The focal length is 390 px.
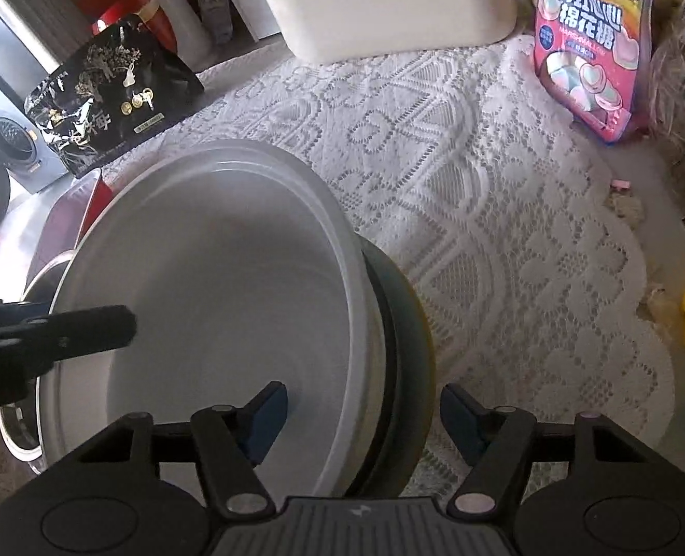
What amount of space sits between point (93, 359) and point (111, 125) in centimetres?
41.3

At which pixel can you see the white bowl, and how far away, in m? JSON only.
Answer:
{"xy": [210, 280], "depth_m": 0.155}

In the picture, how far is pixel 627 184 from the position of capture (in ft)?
0.642

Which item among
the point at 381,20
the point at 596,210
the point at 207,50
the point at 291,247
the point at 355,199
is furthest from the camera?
the point at 207,50

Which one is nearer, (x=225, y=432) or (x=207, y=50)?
(x=225, y=432)

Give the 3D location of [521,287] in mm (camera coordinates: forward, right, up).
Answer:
(195, 97, -5)

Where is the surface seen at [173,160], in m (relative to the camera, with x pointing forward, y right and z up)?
(0.120, -0.058, 0.041)

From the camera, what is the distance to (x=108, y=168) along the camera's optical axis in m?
0.452

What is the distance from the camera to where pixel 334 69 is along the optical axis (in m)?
0.365

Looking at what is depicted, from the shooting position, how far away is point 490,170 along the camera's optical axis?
23.8cm

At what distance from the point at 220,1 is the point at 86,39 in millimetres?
672

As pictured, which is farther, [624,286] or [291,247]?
[624,286]

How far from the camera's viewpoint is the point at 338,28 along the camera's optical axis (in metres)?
0.323

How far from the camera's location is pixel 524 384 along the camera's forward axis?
0.171m

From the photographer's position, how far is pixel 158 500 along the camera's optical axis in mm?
51

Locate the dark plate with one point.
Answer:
(409,364)

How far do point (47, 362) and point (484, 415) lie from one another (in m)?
0.151

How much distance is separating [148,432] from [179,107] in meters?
0.441

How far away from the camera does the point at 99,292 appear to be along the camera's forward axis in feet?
0.440
